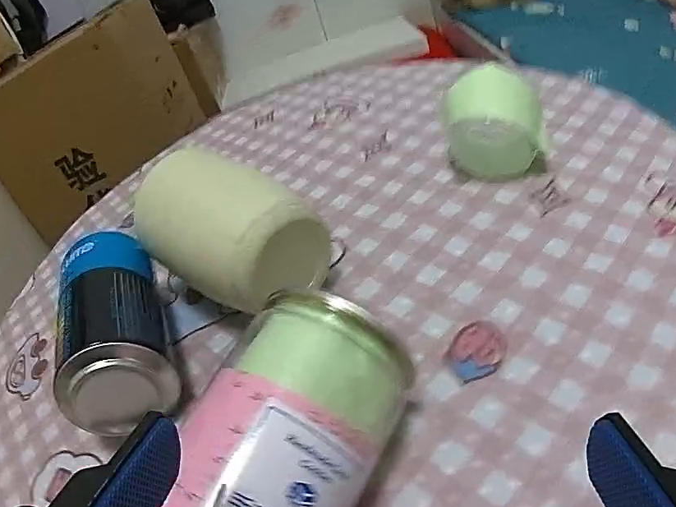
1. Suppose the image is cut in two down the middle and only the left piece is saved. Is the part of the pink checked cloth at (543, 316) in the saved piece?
no
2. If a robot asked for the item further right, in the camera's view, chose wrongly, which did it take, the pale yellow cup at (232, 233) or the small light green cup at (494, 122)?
the pale yellow cup
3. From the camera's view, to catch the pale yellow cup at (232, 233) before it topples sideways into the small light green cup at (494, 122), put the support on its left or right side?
right
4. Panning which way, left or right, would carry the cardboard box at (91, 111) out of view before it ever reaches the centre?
right
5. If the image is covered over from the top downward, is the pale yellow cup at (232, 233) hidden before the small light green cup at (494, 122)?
no
